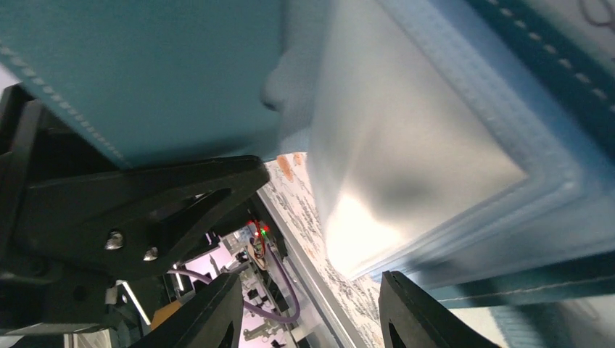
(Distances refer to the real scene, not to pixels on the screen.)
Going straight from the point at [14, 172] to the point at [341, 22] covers 4.6in.
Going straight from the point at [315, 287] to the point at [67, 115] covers 11.7in.
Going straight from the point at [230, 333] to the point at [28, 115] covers 4.4in.
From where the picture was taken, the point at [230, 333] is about 3.3in away.
